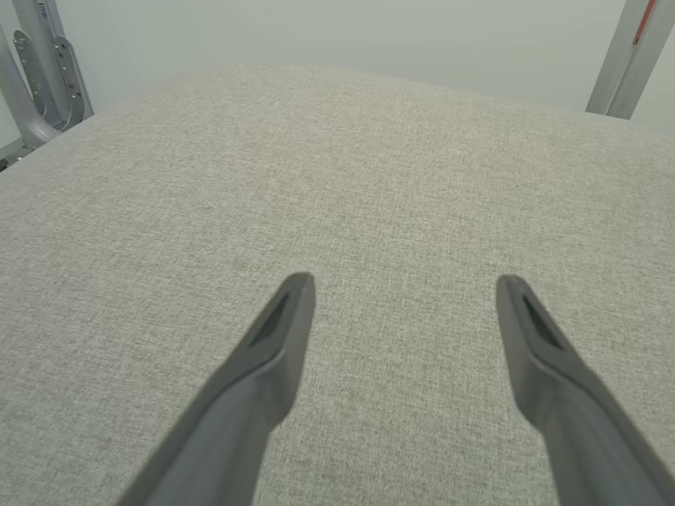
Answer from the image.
is the spot at x=475, y=480 more distant from the lens than the spot at x=371, y=369
Return a boolean.

false

camera to the spot at x=439, y=486 distance pls
I need it in metres.

0.165

Guess how far the spot at x=304, y=6 is from the lens. I need it in metres.

0.758

What is the depth value of the spot at x=558, y=66? I need it in metres.

0.686

Distance of the spot at x=168, y=391 from the lens? I need it in metres.

0.195

